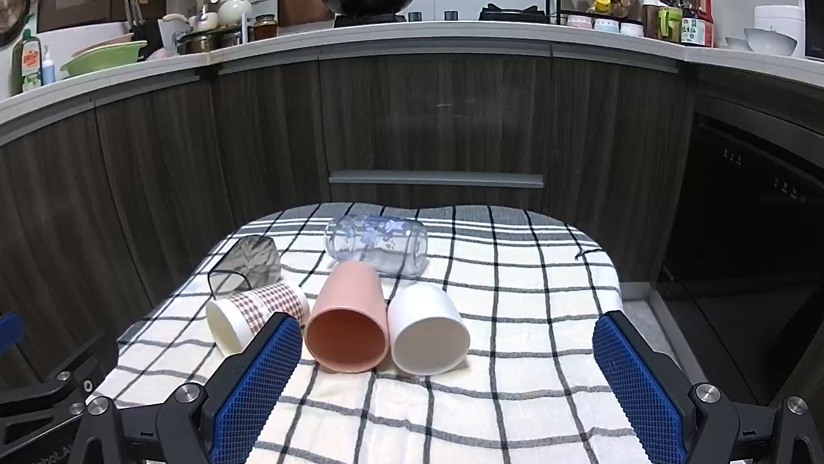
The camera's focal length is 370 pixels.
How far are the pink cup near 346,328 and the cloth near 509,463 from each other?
~189 millimetres
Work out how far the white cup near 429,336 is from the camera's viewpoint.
~291 millimetres
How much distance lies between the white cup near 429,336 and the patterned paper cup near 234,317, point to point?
~172 millimetres
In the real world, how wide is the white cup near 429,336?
~64 millimetres
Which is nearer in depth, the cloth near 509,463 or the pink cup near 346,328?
the cloth
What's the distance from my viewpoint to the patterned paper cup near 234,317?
~273 millimetres
